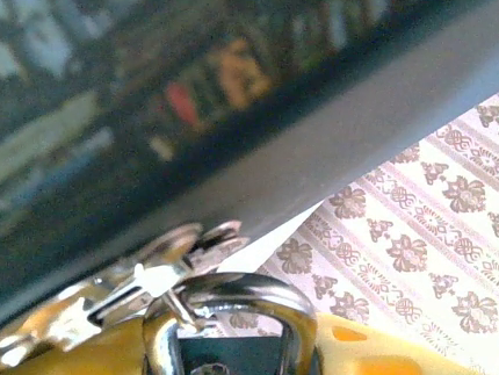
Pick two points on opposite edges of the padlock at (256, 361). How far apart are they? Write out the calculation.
Actual size ≈ 2.8 cm
Edge pixels: (146, 361), (318, 361)
Size in the image = 318 − 146 = 172 px
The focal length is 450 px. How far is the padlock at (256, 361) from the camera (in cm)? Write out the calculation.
Depth = focal length × actual size ÷ size in the image = 450 × 2.8 ÷ 172 = 7.3 cm
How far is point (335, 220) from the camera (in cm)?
83.6
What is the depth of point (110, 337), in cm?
8.0
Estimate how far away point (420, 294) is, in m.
0.744
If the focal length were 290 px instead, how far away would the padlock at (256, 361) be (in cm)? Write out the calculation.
Depth = focal length × actual size ÷ size in the image = 290 × 2.8 ÷ 172 = 4.7 cm
